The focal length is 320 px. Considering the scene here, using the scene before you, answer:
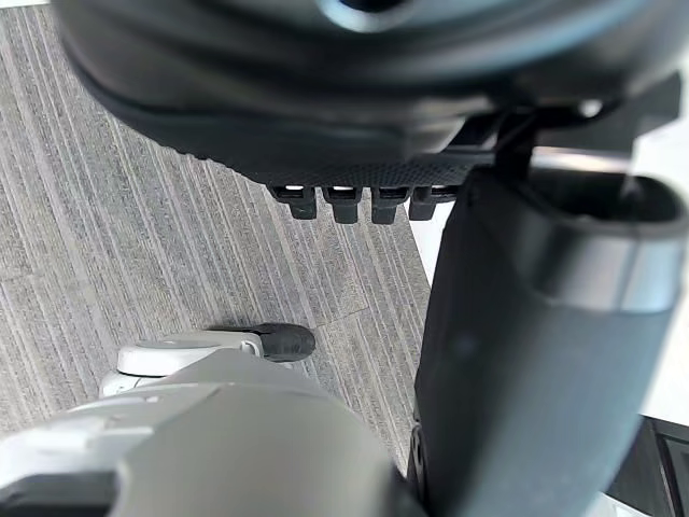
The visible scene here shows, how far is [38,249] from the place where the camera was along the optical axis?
1.584 ft

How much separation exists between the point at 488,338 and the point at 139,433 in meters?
0.069

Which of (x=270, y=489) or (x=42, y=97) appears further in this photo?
(x=42, y=97)

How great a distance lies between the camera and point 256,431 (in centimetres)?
8.9

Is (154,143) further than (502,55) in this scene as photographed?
Yes

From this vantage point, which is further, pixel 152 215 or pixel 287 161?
pixel 152 215

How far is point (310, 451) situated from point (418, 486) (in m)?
0.036

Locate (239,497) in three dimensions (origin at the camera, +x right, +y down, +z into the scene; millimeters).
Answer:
(-23, 42, 61)

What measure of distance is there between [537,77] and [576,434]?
5.0 centimetres

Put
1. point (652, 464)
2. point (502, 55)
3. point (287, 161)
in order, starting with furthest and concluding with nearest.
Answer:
point (652, 464) > point (287, 161) > point (502, 55)

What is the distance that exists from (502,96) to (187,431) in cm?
8.3

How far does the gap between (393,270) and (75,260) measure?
0.543 metres

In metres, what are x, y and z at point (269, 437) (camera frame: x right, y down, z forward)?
(-0.024, 0.045, 0.088)

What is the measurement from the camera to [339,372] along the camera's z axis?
0.632 metres

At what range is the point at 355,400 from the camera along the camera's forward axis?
640 mm

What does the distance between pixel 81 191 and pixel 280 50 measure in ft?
2.099

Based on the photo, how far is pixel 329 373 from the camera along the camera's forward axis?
2.054 ft

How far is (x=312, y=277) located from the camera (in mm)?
626

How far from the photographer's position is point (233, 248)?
58.0cm

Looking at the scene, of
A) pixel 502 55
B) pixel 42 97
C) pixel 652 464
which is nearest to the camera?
pixel 502 55

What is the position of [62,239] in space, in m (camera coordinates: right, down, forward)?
(-0.453, -0.052, 0.495)

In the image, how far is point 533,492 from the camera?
52 millimetres

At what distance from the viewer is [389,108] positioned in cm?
4.6
